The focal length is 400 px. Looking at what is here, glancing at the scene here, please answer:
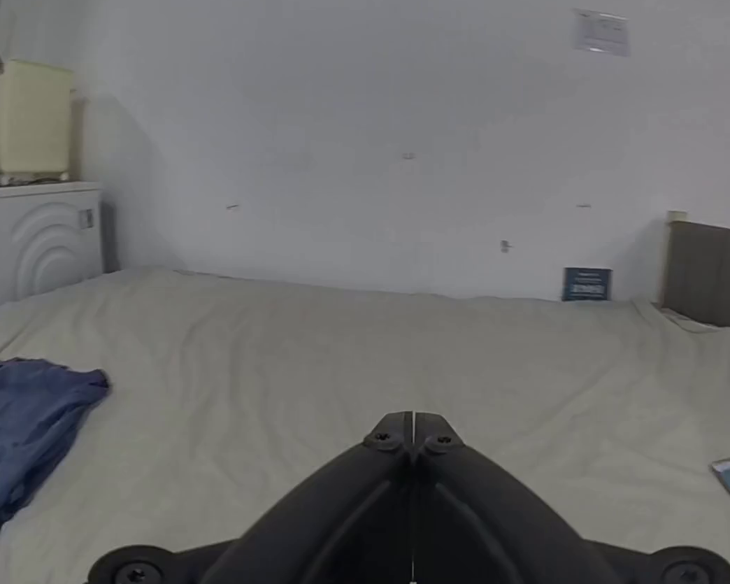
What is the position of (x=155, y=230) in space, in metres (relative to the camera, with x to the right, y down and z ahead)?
(-0.877, -0.231, 1.509)

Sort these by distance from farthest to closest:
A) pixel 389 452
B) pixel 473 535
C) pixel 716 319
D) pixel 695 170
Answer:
1. pixel 695 170
2. pixel 716 319
3. pixel 389 452
4. pixel 473 535

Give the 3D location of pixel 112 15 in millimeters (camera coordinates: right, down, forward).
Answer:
(-1236, -1222, 1316)

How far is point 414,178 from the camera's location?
4.166 feet

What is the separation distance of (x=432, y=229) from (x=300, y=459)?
961 millimetres

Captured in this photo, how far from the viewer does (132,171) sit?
1.474 m

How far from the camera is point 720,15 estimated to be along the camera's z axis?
0.840 metres

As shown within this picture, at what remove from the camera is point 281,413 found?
1.948 ft

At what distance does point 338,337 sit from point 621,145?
44.22 inches

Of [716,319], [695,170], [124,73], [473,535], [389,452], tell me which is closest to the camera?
[473,535]

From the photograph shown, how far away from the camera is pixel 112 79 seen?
1395mm

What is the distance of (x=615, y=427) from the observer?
0.513m

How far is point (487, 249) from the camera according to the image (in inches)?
50.37

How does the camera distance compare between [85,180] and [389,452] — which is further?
[85,180]

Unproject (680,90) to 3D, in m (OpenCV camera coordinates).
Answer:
(1.130, -0.701, 0.989)

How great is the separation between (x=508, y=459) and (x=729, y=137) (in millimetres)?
1491

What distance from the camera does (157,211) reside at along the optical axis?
148.8 cm

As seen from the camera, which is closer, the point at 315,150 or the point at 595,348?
the point at 595,348

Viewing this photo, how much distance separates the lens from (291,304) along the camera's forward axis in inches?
44.50

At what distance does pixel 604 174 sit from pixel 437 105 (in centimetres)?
62.5

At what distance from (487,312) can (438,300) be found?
173 millimetres

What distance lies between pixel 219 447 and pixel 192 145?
49.81 inches

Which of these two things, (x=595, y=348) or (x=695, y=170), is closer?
(x=595, y=348)
